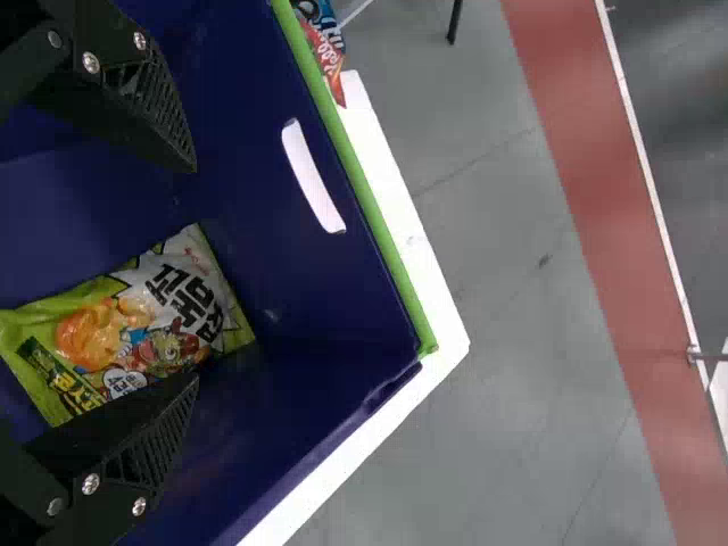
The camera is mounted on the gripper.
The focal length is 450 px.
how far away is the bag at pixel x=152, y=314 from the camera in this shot ~50.6 cm
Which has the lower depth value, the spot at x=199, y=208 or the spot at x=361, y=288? the spot at x=361, y=288
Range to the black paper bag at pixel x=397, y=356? not in view
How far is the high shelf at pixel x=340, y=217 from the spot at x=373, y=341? can't see any high shelf
